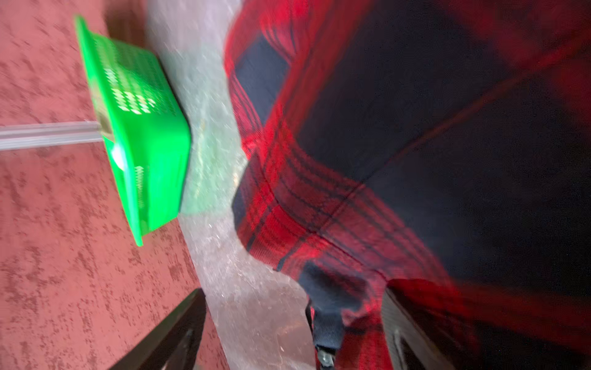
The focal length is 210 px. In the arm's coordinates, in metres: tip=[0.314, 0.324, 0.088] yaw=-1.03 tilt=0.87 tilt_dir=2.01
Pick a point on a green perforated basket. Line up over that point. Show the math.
Green perforated basket: pixel (144, 127)
Spot straight below the gripper: (370, 234)
Gap right in the image ≈ -0.289 m
Gap up in the image ≈ 0.038 m
Image right, in the arm's axes = (cos(yaw), sin(yaw)) = (cos(-1.03), sin(-1.03)) = (0.515, -0.857)
Image up, in the arm's axes = (-sin(yaw), cos(yaw)) = (0.857, 0.515)
Move = gap right × image right + gap up × image up = -0.289 × (0.515, -0.857) + 0.038 × (0.857, 0.515) = (-0.116, 0.267) m
Target = tip + move = (0.314, 0.324) + (-0.116, 0.267) = (0.198, 0.591) m
Length of the move = √((-0.116)² + 0.267²) = 0.291 m
Lined up before the move (within 0.02 m)? 0.291 ≥ 0.02, so no
